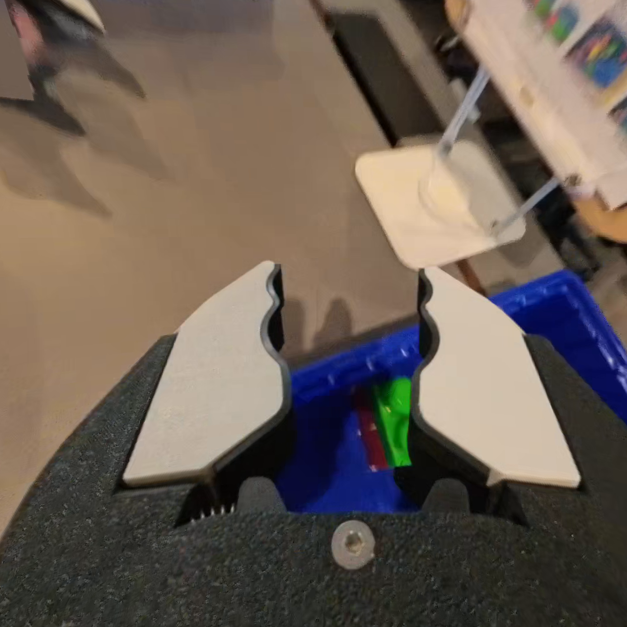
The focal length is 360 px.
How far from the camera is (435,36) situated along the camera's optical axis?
1968 millimetres

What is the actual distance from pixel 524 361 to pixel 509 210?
19.27 inches

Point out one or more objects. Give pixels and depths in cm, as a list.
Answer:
- green block (396, 418): 28.4 cm

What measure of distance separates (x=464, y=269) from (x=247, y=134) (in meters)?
0.306

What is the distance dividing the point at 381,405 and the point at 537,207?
4.708 ft

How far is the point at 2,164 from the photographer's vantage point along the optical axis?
0.349m

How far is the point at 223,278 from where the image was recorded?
1.181 feet

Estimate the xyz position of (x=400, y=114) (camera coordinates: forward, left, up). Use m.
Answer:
(0.499, -0.129, 0.289)

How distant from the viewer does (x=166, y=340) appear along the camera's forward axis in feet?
0.311

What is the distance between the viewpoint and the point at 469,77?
5.766 ft

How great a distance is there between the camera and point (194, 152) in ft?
1.309

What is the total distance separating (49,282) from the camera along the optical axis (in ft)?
1.065

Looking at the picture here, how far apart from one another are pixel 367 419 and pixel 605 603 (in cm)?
28.9

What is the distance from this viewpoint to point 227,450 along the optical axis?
68 millimetres

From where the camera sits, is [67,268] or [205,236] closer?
[67,268]

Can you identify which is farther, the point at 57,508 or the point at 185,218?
the point at 185,218

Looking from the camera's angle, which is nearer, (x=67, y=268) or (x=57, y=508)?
(x=57, y=508)

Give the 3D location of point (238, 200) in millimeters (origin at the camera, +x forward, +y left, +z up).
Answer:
(392, 76, 122)
